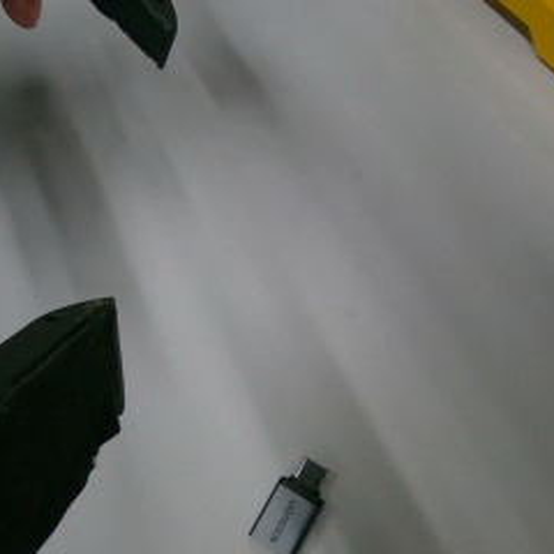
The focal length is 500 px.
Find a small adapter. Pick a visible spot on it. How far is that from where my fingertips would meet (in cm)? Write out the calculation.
Where the fingertips would meet: at (355, 306), depth: about 11.2 cm
Small adapter: at (294, 504), depth: about 14.2 cm
Forward = object depth - fingertip depth = 14.2 - 11.2 = 3.0 cm
Right of the fingertips: about -1.5 cm
Down from the fingertips: about 5.8 cm
Distance = sqrt(forward^2 + right^2 + down^2) = sqrt(3.0^2 + (-1.5)^2 + 5.8^2) = 6.7 cm
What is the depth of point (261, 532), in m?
0.142
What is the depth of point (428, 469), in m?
0.149
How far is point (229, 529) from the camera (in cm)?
14.9
